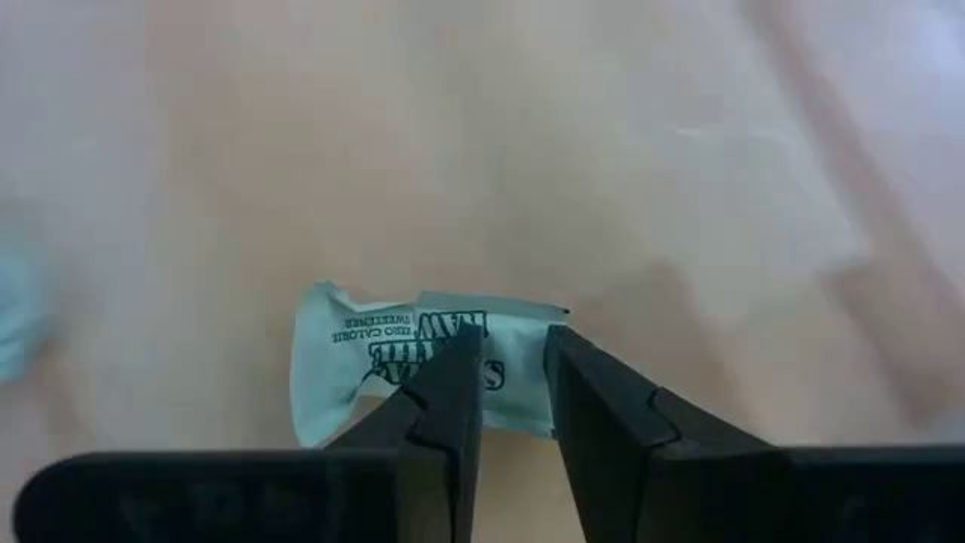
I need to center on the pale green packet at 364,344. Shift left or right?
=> left
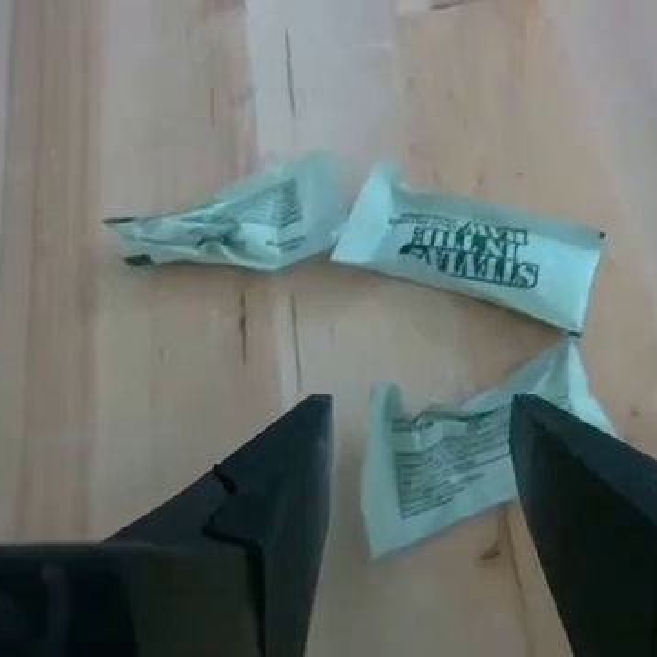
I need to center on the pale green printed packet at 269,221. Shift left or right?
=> left
